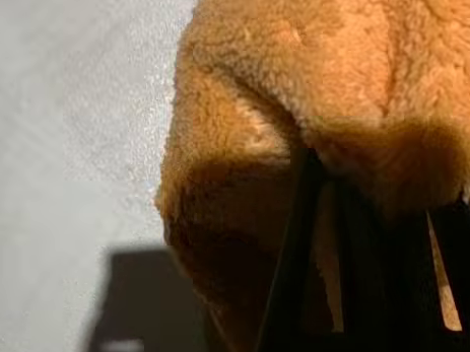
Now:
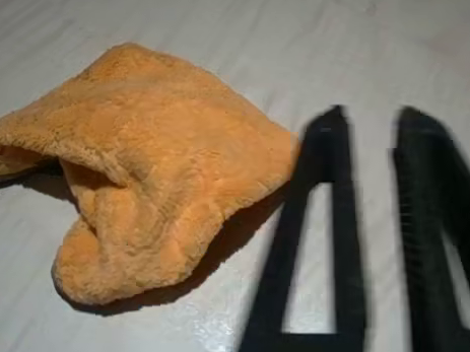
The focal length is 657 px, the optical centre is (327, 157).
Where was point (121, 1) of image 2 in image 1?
out of view
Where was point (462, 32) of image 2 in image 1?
out of view
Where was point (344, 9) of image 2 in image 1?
out of view
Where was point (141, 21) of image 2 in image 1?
out of view
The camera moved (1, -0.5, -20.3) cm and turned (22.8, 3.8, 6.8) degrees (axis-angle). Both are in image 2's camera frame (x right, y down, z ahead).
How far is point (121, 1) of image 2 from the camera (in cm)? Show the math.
Same point in image 1: out of view, so can't triangulate
Depth by eye ≈ 46.3 cm
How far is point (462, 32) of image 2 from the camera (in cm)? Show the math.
Same point in image 1: out of view, so can't triangulate
Depth by eye ≈ 48.8 cm
